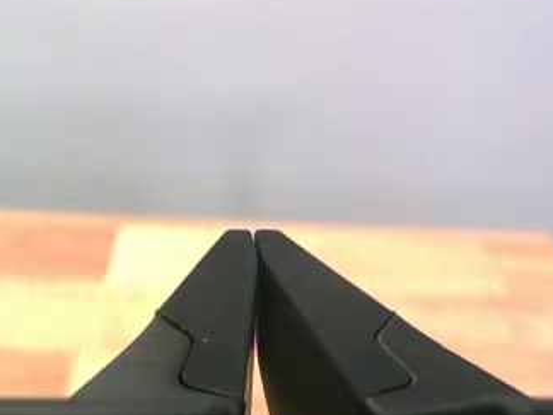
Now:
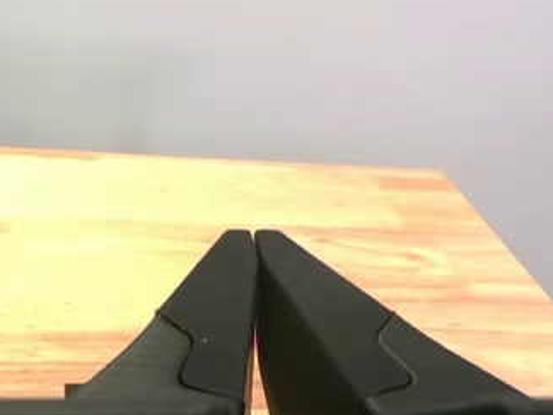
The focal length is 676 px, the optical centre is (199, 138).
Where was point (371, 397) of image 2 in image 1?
on the gripper
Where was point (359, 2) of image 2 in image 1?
[464, 47]
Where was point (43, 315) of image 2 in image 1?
hidden
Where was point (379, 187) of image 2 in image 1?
[486, 251]
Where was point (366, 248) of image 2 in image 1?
[472, 316]
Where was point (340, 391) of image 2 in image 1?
on the gripper
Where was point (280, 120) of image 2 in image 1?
[388, 163]
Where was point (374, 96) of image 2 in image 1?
[484, 138]
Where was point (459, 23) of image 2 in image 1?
out of view
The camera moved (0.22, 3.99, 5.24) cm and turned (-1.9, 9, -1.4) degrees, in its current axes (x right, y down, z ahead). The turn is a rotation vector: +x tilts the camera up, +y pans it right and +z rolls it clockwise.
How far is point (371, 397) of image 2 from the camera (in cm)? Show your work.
Same point in image 1: it moves with the camera, so can't triangulate
Depth by eye: about 5.8 cm
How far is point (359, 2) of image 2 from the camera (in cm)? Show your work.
Same point in image 1: (464, 47)
Lens distortion: small
Without the rotation = (464, 47) rotated by (1.9, -9, 1.4) degrees = (351, 34)
Disparity in y = 34 - 2 = 32 px
Pixels from centre = 34 - 138 = -104 px
Depth = (focal length * move down - pixels from centre * move ahead) / disparity = (676 * 3.99 - (-104) * 5.24) / 32 = (2697.24 - (-544.96)) / 32 = 3242.2 / 32 = 101.3 cm
